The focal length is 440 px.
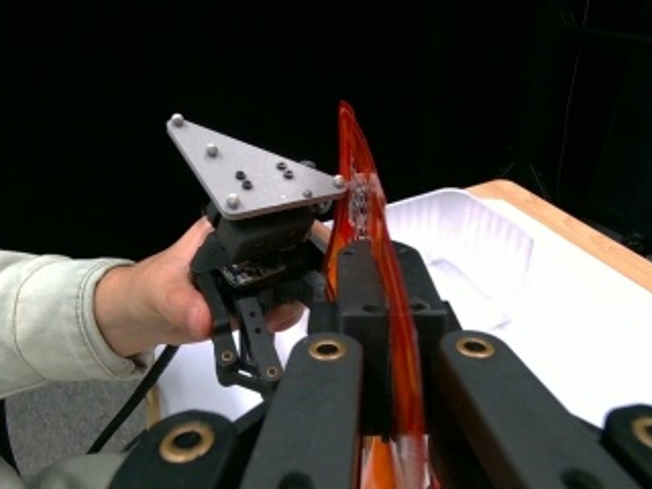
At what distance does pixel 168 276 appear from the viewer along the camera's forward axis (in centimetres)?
24.8

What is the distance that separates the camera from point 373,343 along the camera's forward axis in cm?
7.8

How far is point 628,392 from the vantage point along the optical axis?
1.209 ft

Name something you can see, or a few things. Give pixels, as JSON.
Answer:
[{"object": "large orange snack bag", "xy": [361, 233]}]

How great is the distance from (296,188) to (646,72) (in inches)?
61.31

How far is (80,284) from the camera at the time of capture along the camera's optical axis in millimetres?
279

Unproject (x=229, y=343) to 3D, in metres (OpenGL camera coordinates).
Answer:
(-0.047, -0.048, -0.217)

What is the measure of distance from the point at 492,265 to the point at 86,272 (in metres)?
0.385

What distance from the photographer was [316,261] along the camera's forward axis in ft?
0.805

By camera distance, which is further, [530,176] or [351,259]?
[530,176]

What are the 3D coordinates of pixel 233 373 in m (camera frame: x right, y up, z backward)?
(-0.044, -0.062, -0.212)

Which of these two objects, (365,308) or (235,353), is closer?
(365,308)

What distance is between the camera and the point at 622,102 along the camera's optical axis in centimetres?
138.6

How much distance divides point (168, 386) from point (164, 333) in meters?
0.177

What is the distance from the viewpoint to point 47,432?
1.166 metres

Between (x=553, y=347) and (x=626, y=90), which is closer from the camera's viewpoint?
(x=553, y=347)

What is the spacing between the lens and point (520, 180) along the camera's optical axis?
1596 millimetres

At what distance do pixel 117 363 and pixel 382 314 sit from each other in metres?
0.260
